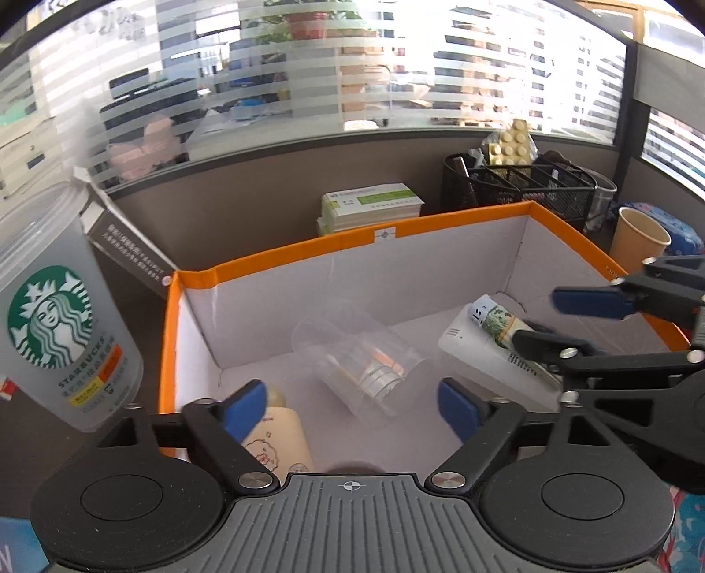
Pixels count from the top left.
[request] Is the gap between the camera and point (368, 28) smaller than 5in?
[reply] No.
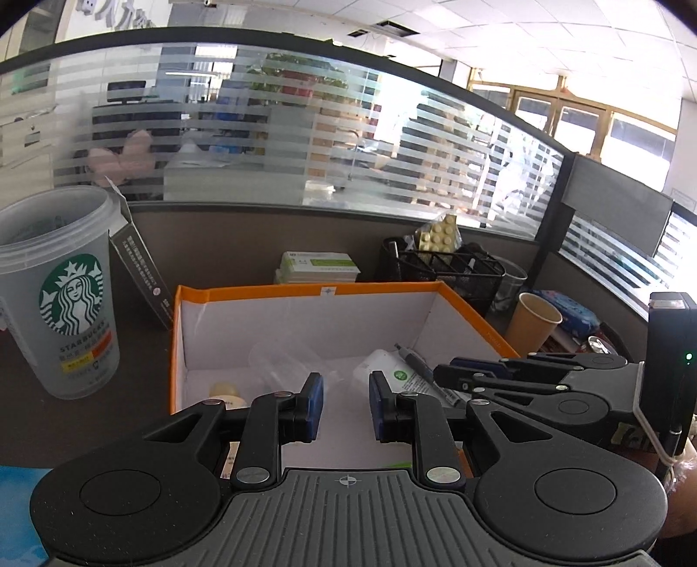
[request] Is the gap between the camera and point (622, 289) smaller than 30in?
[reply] Yes.
